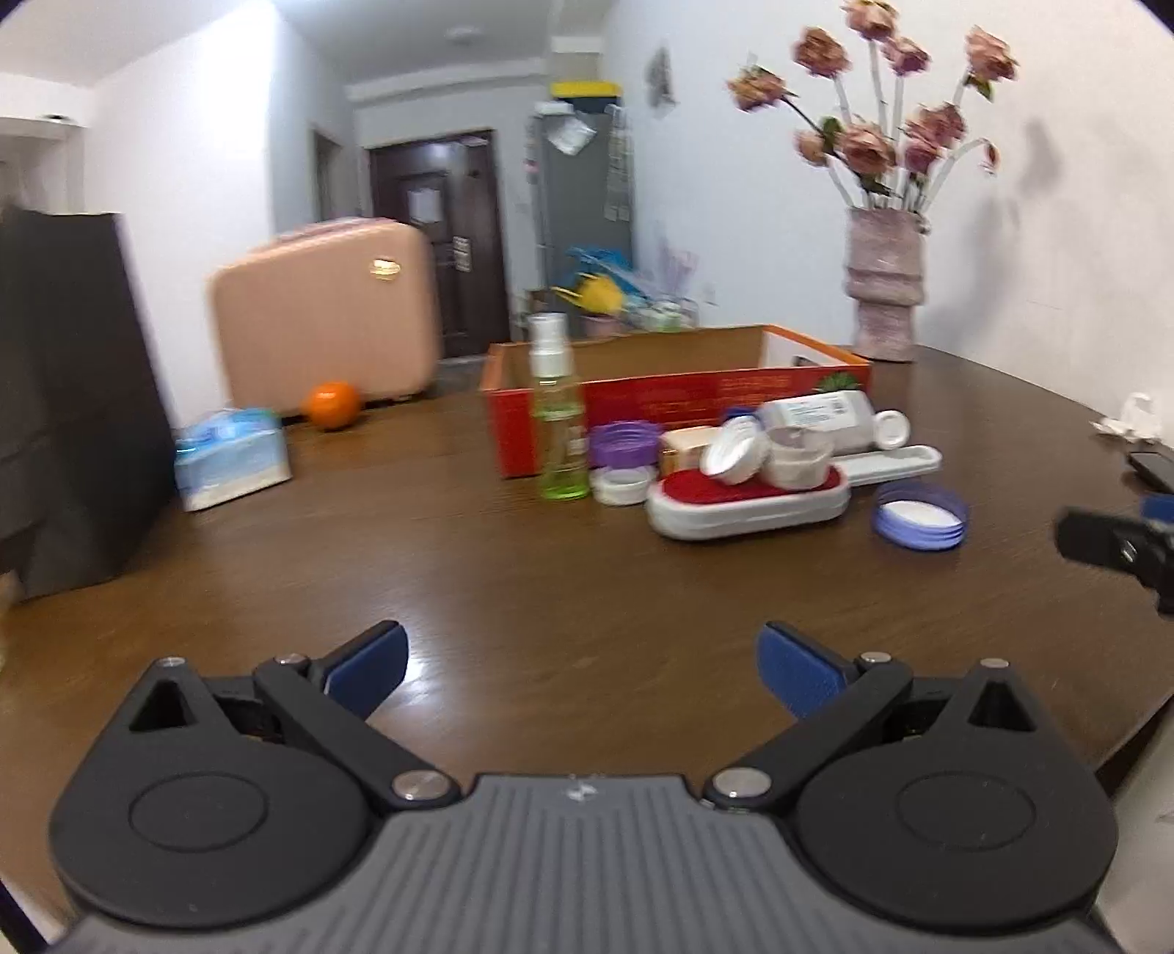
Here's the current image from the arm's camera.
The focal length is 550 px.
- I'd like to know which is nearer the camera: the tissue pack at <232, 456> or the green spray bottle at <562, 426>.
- The green spray bottle
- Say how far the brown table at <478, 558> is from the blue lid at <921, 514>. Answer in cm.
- Roughly 28.0 centimeters
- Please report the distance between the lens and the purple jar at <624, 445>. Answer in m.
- Roughly 0.396 meters
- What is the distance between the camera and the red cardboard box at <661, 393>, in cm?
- Roughly 40.8 centimeters
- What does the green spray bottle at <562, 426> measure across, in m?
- Roughly 0.035 meters
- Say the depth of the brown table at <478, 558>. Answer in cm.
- Roughly 32.4 centimeters
